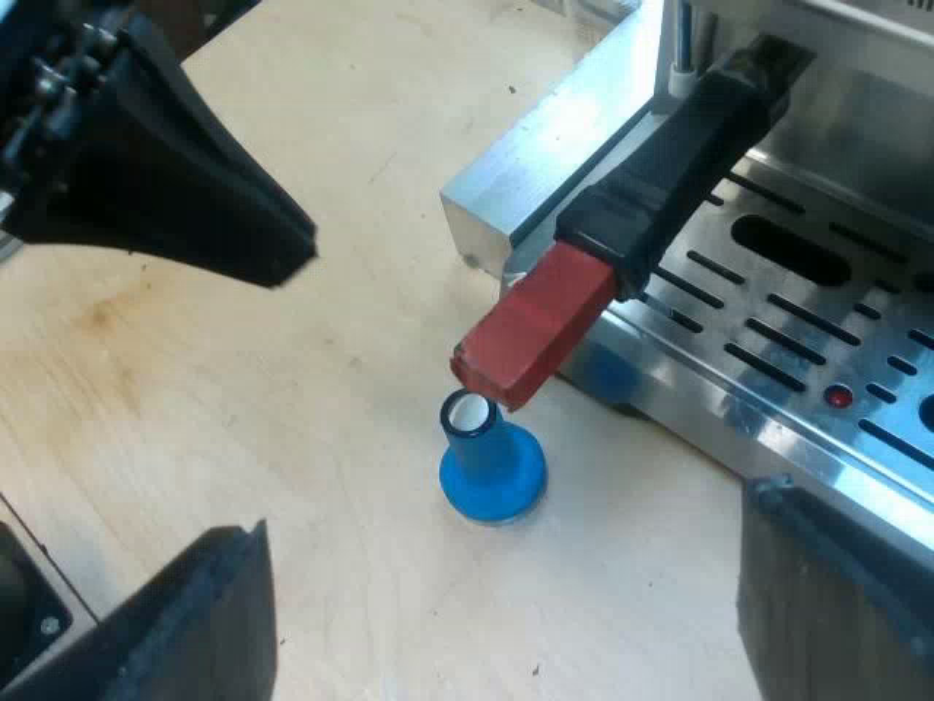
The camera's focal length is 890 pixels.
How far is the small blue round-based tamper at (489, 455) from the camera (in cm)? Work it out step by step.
Physical size ~ 4.9 cm
Endpoints: (442, 455), (545, 455)
Size in pixels = 545 - 442 = 103 px
Distance from the camera = focal length * physical size / size in pixels = 890 * 4.9 / 103 = 42.3 cm
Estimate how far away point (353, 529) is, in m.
0.432
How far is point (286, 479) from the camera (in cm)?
45.3
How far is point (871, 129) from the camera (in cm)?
37.8
